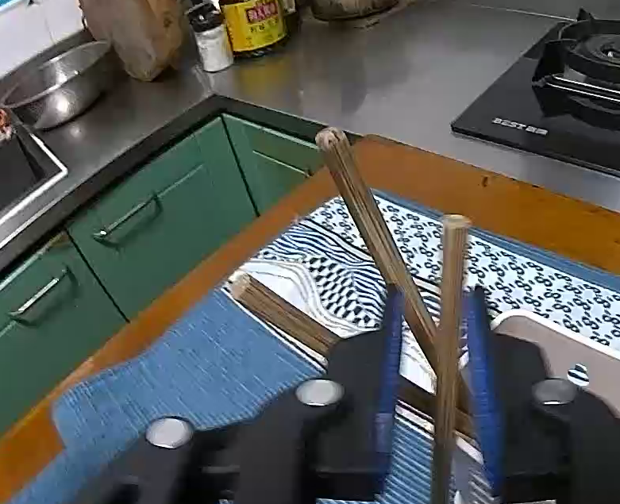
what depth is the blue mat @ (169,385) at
14.6 in
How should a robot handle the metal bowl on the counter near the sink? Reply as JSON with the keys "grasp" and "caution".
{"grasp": "pinch the rim from above", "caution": "keep it level so that anything inside does not spill"}
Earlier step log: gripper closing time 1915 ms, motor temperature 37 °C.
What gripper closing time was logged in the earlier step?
1915 ms
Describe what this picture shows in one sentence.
A black gripper with blue finger pads is positioned around wooden sticks above a blue and patterned cloth on a wooden surface, in a kitchen with green cabinets and a metal countertop.
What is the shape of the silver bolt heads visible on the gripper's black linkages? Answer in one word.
Round
